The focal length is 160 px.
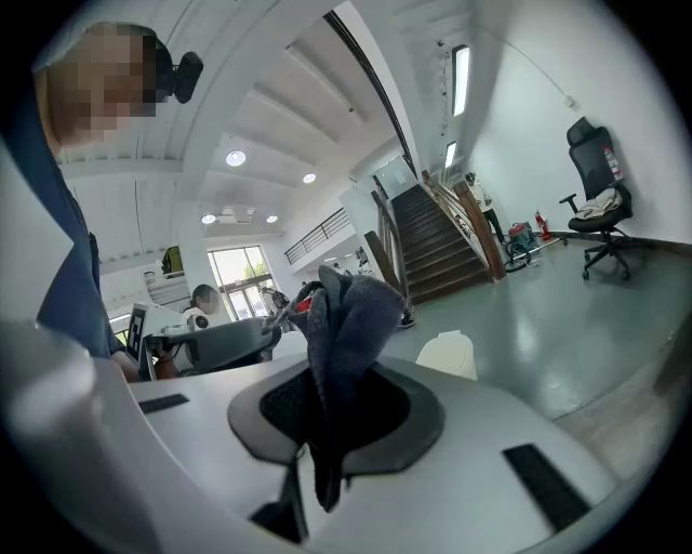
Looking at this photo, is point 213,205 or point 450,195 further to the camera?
point 213,205

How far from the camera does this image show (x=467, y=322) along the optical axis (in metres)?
1.309

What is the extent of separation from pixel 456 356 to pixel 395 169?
914.9cm

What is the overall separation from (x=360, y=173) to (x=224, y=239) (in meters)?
6.982

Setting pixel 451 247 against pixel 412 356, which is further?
pixel 451 247

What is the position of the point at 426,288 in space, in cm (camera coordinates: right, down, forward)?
(127.1, 24.3, 231.5)

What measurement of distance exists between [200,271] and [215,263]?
6578 millimetres

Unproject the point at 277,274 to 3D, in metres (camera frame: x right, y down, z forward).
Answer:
(-3.513, 0.102, 8.377)

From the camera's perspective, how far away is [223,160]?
3984 mm

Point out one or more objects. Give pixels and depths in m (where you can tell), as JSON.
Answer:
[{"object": "bin", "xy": [448, 355], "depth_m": 0.542}, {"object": "staircase", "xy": [438, 243], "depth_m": 2.747}, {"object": "cloth", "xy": [346, 324]}]

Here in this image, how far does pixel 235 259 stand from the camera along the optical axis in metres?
7.080

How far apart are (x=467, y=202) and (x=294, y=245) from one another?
27.294 feet

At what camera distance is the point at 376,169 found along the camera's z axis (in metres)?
7.238

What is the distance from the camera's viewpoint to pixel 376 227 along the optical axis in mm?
3147

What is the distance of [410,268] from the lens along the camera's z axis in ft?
9.295

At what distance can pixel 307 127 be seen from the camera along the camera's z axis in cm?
456.3

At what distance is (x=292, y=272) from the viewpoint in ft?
29.738

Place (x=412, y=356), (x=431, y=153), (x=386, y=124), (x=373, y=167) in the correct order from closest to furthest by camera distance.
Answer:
(x=412, y=356) < (x=431, y=153) < (x=386, y=124) < (x=373, y=167)
